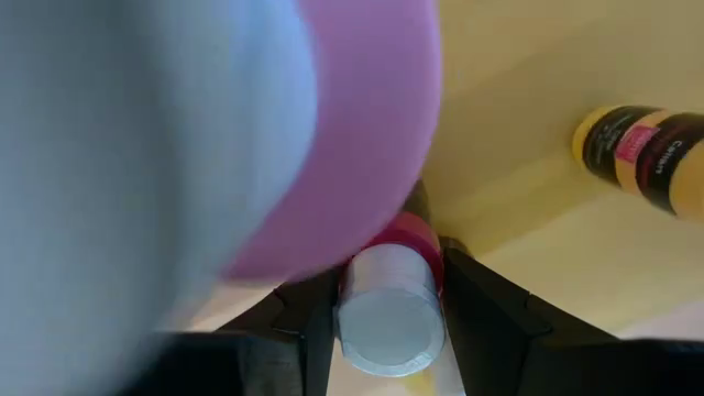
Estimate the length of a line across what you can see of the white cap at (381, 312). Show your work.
Actual size ≈ 2.3 cm
Edges: (339, 320), (437, 302)
Size in pixels = √((437 − 339)² + (320 − 302)²) = 100 px
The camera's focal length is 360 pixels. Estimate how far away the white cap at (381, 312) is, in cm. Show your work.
Depth = focal length × actual size / size in pixels = 360 × 2.3 / 100 = 8.3 cm
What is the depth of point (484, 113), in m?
0.166
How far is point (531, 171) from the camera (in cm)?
17.3
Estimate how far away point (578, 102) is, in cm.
16.1
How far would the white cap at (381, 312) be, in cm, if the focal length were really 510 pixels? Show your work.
Depth = focal length × actual size / size in pixels = 510 × 2.3 / 100 = 11.7 cm
